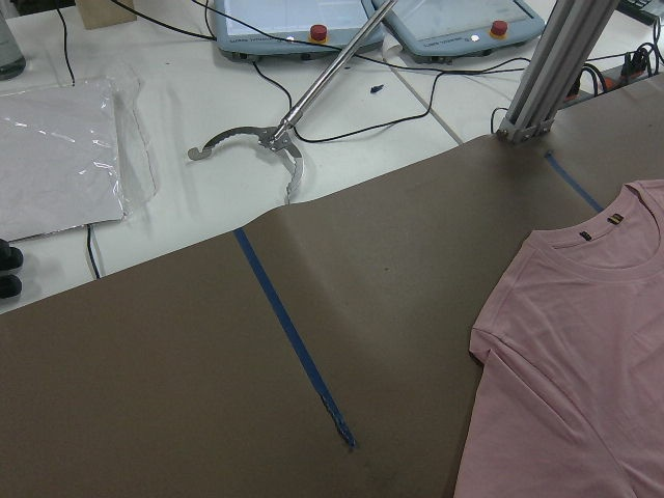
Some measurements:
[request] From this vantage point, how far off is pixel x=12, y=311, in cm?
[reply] approx. 45.4 centimeters
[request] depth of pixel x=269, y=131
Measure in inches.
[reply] approx. 28.8 inches
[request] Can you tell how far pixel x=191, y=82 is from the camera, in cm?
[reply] approx. 82.0 centimeters
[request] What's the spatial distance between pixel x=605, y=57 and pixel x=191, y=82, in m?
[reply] approx. 0.784 meters
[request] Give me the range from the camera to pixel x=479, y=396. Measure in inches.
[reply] approx. 17.2 inches
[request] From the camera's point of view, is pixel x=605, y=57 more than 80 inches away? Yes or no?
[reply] no
